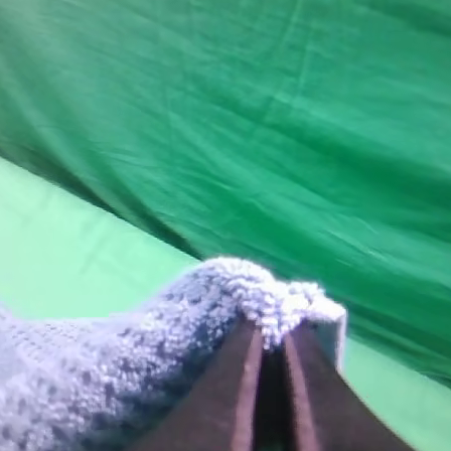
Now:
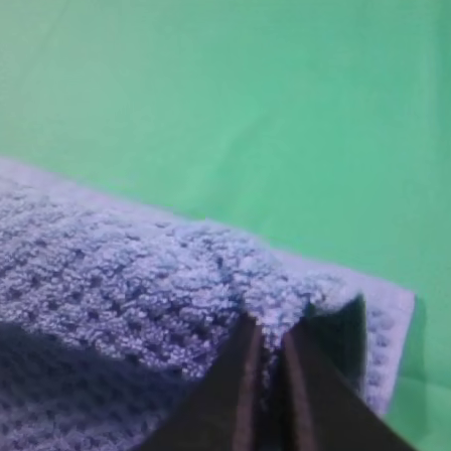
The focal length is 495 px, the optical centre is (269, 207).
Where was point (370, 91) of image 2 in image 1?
out of view
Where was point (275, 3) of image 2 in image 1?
hidden
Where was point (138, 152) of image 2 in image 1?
out of view
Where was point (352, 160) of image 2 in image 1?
out of view
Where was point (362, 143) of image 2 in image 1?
out of view
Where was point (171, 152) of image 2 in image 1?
out of view
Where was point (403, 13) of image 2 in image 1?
out of view
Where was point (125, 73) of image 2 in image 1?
out of view
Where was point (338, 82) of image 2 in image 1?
out of view
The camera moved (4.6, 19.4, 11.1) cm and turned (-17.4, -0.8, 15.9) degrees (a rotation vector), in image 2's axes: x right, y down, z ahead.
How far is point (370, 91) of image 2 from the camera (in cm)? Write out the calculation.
In image 1: out of view, so can't triangulate
Estimated depth ~ 30.3 cm
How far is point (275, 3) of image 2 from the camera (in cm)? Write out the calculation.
In image 1: hidden, so can't triangulate
Estimated depth ~ 34.3 cm
